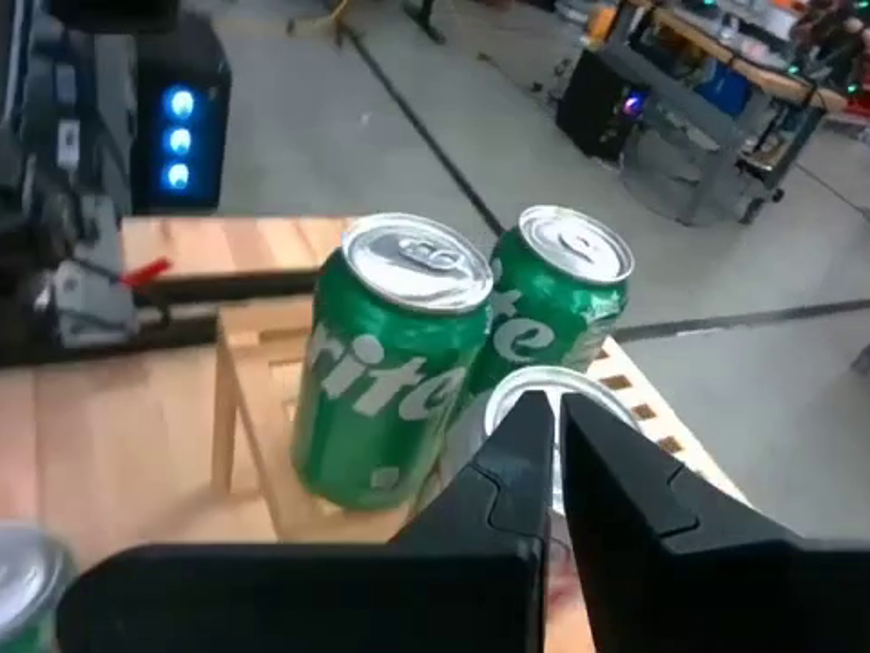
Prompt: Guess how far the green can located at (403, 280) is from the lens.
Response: Roughly 20 centimeters

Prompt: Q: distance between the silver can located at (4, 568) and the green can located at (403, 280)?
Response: Roughly 21 centimeters

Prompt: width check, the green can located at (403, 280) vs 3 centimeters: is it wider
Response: Yes

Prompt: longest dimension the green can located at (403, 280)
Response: Roughly 13 centimeters

